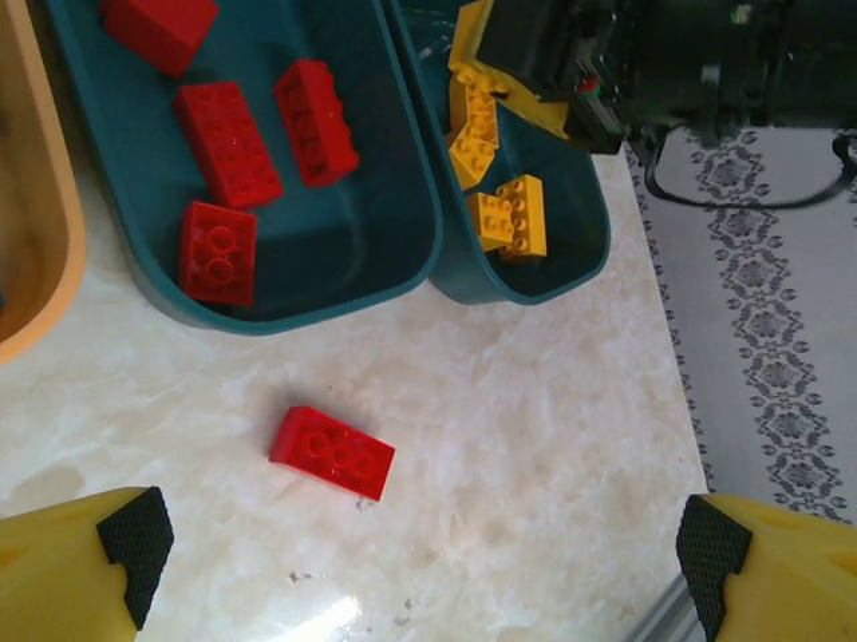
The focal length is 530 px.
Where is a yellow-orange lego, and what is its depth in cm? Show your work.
Pixel: (489, 210)
Endpoints: (486, 194), (503, 246)
Span in the image = sqrt((503 - 486)**2 + (246 - 194)**2) = 55 px
Real span ~ 3.8 cm
Depth = focal length * real span / span in the image = 530 * 3.8 / 55 = 36.6 cm
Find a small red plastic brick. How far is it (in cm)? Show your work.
Pixel: (316, 444)
Endpoints: (280, 430), (387, 471)
Span in the image = sqrt((387 - 280)**2 + (471 - 430)**2) = 115 px
Real span ~ 6.6 cm
Depth = focal length * real span / span in the image = 530 * 6.6 / 115 = 30.4 cm
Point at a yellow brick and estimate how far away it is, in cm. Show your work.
Pixel: (525, 193)
Endpoints: (518, 178), (524, 257)
Span in the image = sqrt((524 - 518)**2 + (257 - 178)**2) = 79 px
Real span ~ 6.3 cm
Depth = focal length * real span / span in the image = 530 * 6.3 / 79 = 42.3 cm
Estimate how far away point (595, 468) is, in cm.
46.7
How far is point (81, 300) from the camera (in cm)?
23.8
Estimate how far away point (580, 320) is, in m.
0.487
